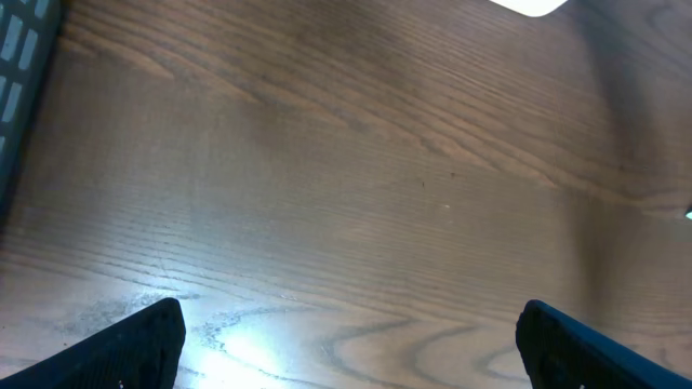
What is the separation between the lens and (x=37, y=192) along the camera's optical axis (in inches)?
10.77

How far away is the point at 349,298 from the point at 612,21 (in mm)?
486

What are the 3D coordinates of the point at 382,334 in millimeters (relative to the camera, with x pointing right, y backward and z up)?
(35, -370, -147)

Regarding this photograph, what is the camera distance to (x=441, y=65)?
0.378 meters

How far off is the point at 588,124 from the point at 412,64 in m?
0.259

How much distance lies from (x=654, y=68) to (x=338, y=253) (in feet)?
1.660

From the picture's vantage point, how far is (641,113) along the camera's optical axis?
47.5 centimetres

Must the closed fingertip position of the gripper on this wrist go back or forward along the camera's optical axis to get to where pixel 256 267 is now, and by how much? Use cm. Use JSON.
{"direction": "forward", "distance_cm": 23.3}

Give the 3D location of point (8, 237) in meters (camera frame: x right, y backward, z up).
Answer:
(-0.264, -0.269, -0.032)

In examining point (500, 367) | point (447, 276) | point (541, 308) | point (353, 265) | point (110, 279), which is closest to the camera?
point (541, 308)

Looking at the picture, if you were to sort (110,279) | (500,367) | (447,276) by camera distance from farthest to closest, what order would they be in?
(500,367), (447,276), (110,279)

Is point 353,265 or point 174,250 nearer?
point 174,250

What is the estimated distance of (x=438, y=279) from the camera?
0.388 m

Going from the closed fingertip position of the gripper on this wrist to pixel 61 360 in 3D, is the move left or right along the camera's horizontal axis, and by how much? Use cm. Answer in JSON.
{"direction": "left", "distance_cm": 5.1}

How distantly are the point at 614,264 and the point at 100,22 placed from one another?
63.9 cm

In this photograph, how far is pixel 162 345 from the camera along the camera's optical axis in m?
0.087

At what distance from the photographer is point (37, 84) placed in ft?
0.867

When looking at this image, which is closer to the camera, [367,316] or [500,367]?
[367,316]

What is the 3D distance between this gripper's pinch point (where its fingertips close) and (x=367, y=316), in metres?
0.285

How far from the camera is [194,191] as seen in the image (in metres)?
0.308

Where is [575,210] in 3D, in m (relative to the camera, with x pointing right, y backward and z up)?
(0.290, -0.446, -0.019)

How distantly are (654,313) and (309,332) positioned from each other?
50.5 centimetres

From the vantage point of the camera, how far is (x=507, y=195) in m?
0.412

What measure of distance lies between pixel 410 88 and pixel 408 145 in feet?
0.196

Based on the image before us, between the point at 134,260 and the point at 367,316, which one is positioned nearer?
the point at 134,260

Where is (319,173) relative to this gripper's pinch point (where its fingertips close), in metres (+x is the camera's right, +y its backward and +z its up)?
(-0.028, -0.247, 0.055)

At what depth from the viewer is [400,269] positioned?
373mm
